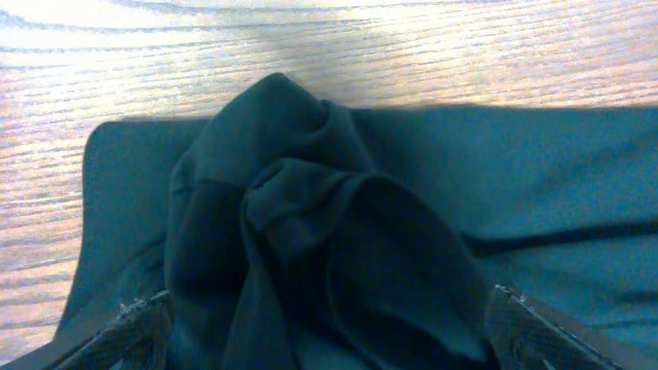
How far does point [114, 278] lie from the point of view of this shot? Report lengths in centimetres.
17.4
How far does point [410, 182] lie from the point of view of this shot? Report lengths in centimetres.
19.3
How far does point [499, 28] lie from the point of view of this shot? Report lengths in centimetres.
22.4
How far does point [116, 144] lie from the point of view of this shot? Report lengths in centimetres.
19.3
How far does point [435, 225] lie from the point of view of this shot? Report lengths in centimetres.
17.6
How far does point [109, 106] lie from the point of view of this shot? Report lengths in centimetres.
19.9
